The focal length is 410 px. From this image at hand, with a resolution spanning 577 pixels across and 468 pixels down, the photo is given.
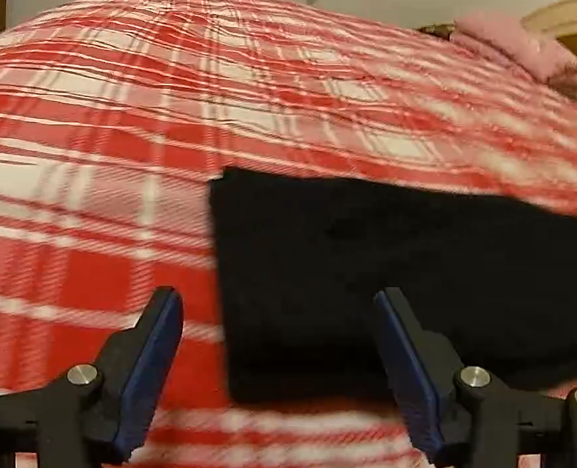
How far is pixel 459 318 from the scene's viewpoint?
200mm

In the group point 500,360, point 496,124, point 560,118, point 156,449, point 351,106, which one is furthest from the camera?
point 560,118

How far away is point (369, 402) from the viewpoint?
0.164 metres

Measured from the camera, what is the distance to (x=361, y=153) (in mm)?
370

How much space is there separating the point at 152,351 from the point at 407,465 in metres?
0.124

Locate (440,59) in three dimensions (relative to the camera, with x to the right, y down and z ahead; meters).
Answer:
(0.443, -0.489, 1.043)

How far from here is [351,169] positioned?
0.338m

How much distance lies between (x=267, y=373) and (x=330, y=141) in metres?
0.269

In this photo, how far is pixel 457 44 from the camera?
5.101 ft

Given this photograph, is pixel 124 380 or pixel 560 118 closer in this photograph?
pixel 124 380

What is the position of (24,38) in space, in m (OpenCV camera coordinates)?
(-0.318, -0.226, 0.377)

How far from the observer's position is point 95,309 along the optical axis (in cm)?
15.4

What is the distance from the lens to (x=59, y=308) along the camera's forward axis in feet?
0.482

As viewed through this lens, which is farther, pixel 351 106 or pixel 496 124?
pixel 496 124

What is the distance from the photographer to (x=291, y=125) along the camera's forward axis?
38.4 cm

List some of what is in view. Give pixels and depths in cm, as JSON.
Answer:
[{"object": "pink folded cloth", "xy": [518, 42], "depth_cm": 127.8}]

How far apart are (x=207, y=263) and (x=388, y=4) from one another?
2517 mm

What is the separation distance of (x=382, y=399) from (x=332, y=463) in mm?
37
